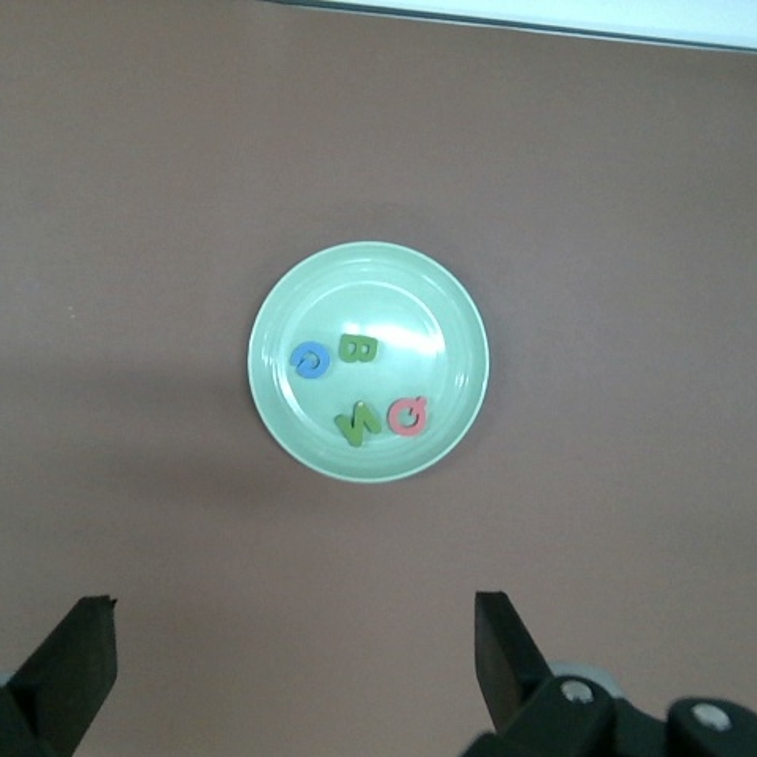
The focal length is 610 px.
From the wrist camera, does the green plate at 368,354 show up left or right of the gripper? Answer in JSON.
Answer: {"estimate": "right"}
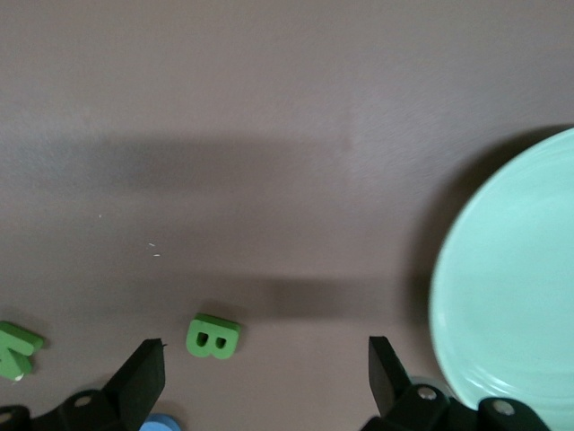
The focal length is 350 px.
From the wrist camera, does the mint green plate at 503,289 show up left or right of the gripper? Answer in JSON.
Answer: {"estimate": "right"}
